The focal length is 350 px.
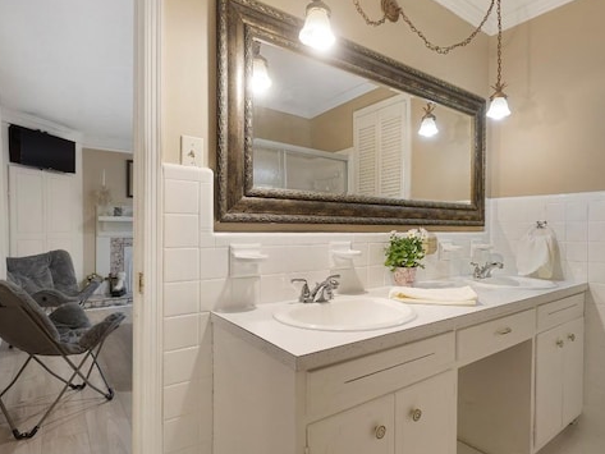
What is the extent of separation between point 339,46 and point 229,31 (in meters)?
0.51

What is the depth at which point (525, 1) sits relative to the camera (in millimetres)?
2029

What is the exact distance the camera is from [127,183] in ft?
19.4

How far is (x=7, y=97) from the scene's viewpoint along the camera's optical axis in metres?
4.23

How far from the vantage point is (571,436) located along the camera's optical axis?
1.74 meters

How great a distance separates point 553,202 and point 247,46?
1.85 m

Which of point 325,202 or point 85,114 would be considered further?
point 85,114

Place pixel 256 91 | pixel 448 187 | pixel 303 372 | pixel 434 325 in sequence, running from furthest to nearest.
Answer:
pixel 448 187
pixel 256 91
pixel 434 325
pixel 303 372

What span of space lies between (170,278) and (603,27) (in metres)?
2.47

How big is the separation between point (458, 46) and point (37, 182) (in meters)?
5.20

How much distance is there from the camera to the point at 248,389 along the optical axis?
1.06m

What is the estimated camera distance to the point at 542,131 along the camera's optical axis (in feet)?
6.56

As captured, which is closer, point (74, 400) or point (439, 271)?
point (439, 271)

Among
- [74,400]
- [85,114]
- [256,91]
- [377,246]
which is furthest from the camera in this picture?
[85,114]

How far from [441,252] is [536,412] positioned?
2.89 ft

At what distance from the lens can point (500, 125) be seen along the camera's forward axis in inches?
87.4

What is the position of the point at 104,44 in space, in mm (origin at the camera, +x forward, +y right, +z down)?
(2891, -1453, -1360)

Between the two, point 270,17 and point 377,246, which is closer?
point 270,17

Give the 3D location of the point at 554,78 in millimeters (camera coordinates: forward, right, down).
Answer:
(1957, 1493, -877)

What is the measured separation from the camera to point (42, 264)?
3.94m

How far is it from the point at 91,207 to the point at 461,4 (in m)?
5.39

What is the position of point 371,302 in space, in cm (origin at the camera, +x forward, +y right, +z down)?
(139, 28, 30)

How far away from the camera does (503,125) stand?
86.8 inches
